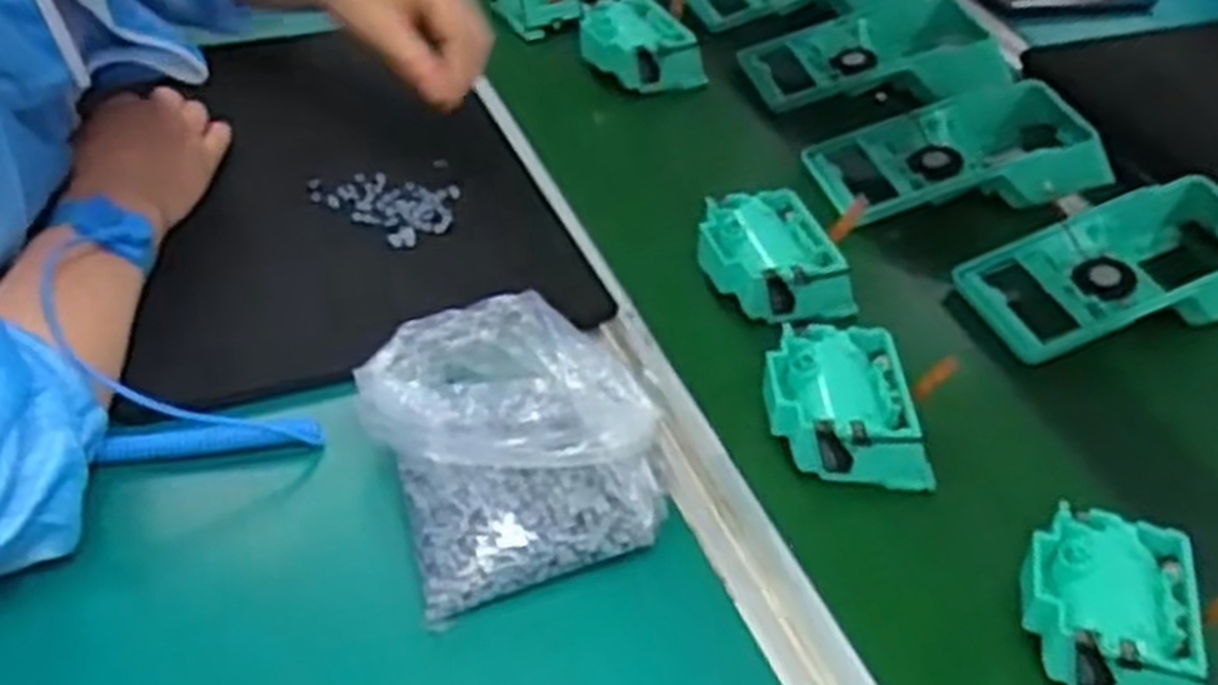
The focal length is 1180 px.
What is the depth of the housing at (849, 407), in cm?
57.1
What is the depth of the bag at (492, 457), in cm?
51.9
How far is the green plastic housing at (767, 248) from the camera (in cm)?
65.6
